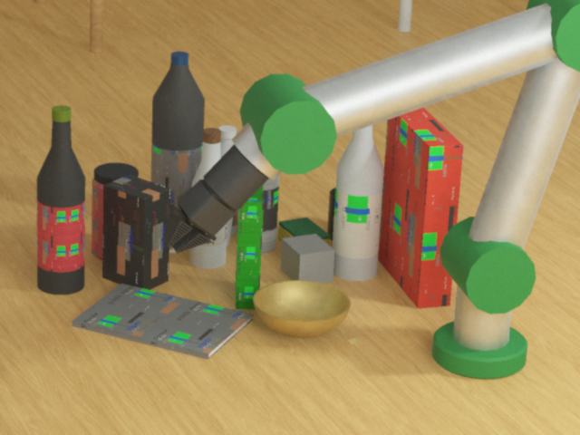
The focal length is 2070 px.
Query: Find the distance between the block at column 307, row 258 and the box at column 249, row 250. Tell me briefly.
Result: roughly 0.15 m
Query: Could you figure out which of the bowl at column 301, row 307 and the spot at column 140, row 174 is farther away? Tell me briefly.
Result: The spot at column 140, row 174 is more distant.
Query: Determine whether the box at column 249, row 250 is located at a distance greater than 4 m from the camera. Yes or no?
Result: No
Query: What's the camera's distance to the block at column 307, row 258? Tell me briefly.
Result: Looks like 3.34 m.
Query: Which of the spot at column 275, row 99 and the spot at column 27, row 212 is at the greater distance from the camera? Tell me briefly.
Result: The spot at column 27, row 212 is further away.
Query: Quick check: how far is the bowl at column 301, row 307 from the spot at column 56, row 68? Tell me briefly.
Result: About 1.26 m.
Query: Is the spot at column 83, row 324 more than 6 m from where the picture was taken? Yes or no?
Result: No
